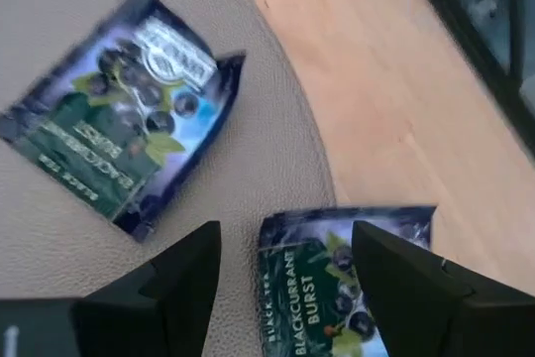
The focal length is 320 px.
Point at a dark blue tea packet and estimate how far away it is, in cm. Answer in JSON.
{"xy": [114, 124], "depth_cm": 11.3}
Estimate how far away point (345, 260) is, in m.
0.120
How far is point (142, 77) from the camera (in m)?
0.117
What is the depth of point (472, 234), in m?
0.147
